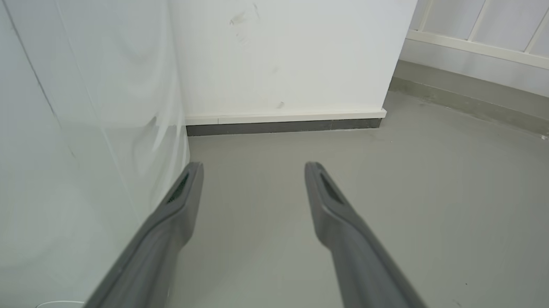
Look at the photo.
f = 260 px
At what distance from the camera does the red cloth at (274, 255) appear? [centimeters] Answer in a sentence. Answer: I don't see any red cloth in this image.
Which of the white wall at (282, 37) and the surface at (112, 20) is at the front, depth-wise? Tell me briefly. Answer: Going with the surface at (112, 20).
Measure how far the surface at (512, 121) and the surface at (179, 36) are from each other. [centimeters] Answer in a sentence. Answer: My estimate is 128.8 cm.
